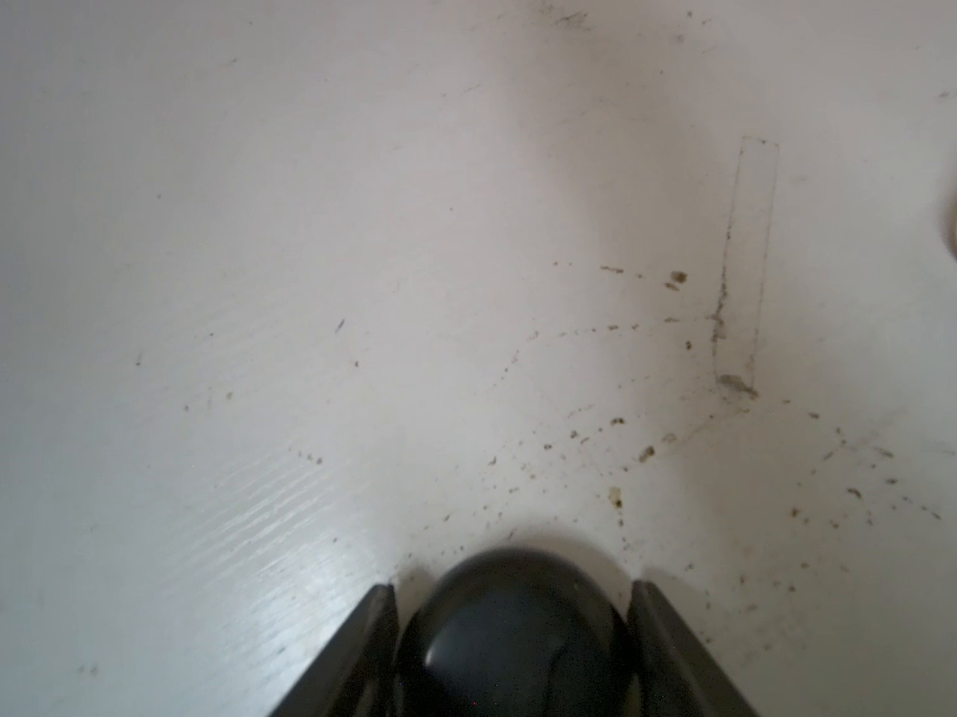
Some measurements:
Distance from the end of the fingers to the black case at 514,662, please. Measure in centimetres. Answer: I'd put it at 1.5 centimetres.
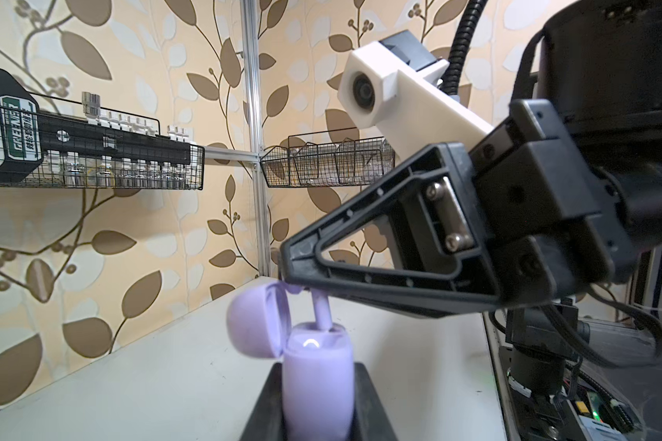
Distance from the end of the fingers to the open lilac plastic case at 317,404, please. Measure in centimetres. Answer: I'd put it at 3.2 centimetres.
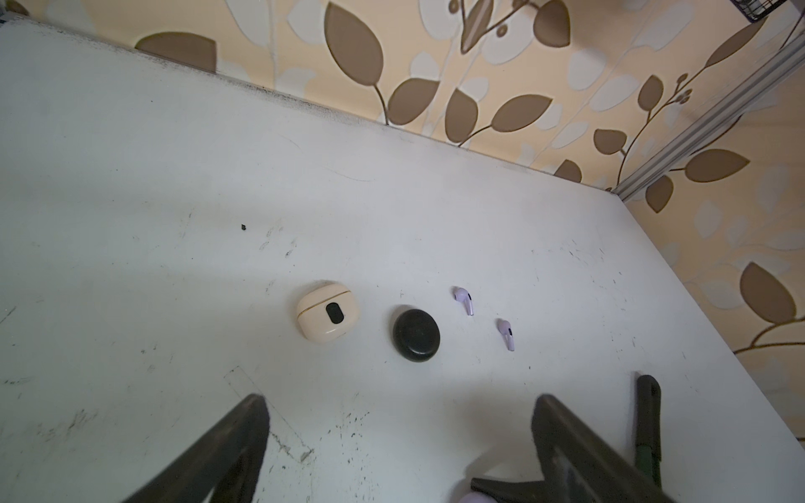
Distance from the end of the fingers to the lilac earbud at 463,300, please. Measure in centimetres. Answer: I'd put it at 25.8 centimetres.
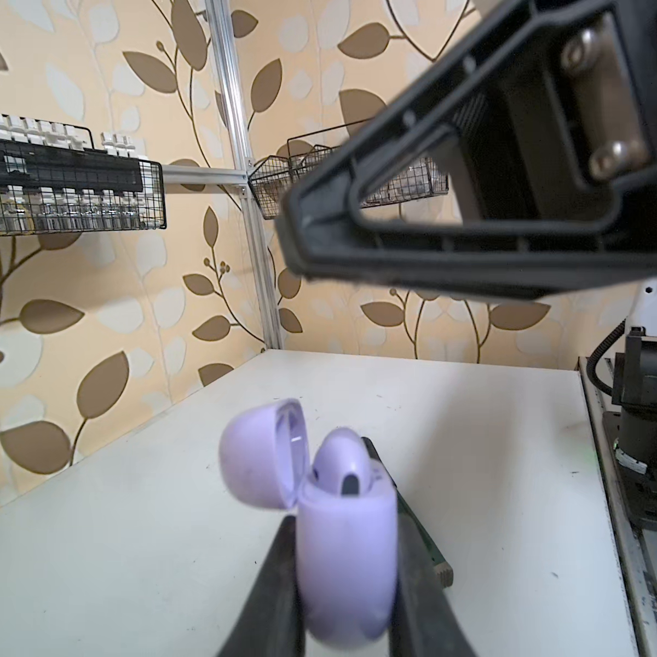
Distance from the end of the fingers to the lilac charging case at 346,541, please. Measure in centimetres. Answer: I'd put it at 3.3 centimetres.
